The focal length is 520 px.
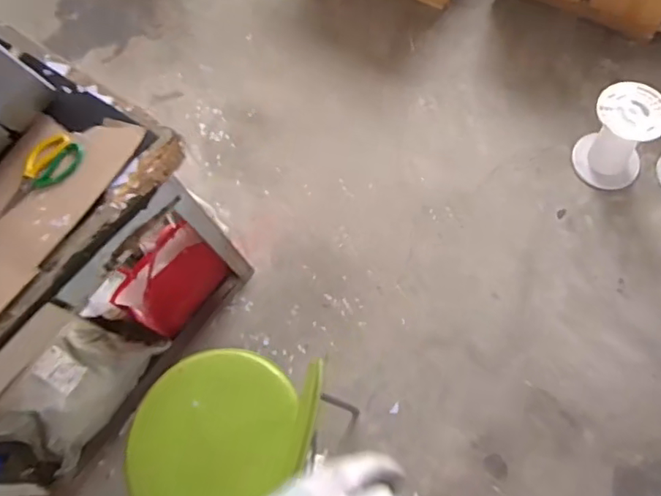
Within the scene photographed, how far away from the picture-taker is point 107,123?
3.545ft

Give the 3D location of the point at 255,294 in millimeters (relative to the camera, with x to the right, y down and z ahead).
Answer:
(-229, 142, 1742)

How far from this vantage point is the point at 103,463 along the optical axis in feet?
5.254

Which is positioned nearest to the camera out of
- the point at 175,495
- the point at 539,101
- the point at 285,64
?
the point at 175,495

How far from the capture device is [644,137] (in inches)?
56.14

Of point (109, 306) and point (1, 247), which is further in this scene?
point (109, 306)

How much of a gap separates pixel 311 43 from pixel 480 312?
1.347 meters

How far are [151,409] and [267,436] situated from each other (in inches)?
9.51

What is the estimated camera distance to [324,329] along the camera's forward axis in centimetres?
165.7

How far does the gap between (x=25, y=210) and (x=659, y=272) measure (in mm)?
1694

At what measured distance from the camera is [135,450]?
113.7 cm

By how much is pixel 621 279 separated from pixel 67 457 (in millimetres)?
1685

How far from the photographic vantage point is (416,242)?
5.625 feet

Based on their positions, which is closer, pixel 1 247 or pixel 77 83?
pixel 1 247

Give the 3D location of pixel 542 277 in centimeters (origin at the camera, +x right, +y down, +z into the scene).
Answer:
(68.1, 9.3, 159.2)

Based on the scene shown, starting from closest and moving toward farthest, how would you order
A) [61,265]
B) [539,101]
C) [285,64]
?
[61,265] < [539,101] < [285,64]

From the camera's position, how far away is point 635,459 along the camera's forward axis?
4.478ft

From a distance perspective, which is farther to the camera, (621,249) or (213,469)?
(621,249)

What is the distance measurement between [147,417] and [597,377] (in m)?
1.177

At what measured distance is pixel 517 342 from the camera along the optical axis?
5.032 ft

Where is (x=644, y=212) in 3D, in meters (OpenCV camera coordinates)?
(1.082, -0.121, 1.652)

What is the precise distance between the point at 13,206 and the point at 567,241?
148.0 cm

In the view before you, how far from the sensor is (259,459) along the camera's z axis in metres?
1.127
